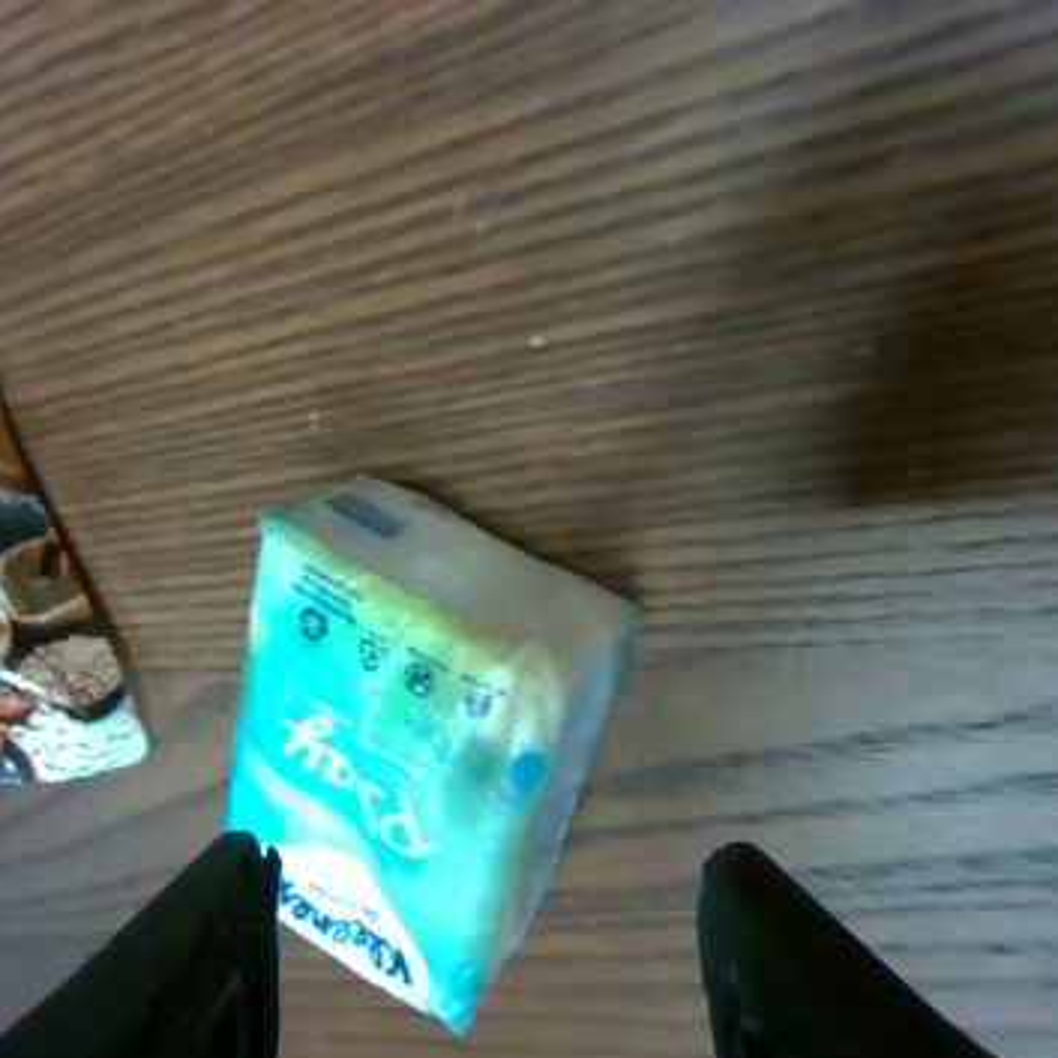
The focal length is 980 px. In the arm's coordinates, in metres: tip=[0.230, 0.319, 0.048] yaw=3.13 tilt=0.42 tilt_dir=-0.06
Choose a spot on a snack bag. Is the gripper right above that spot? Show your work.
Snack bag: at (436, 660)
Where the gripper would land: (671, 638)
Error right in the image ≈ -0.024 m
Error up in the image ≈ 0.005 m (as if seen from straight overhead; perspective puts the point's pixel below the landing spot)
Image right, in the arm's axes = (cos(yaw), sin(yaw)) = (cos(3.13), sin(3.13)) = (-1.000, 0.012)
Image up, in the arm's axes = (-sin(yaw), cos(yaw)) = (-0.012, -1.000)
Move = error right · image right + error up · image up = -0.024 · (-1.000, 0.012) + 0.005 · (-0.012, -1.000) = (0.024, -0.005) m
New position = tip + move = (0.230, 0.319) + (0.024, -0.005) = (0.254, 0.314) m
Length of the move = √(0.024² + (-0.005)²) = 0.025 m
Lined up (within 0.02 m)? 0.025 ≥ 0.02, so no
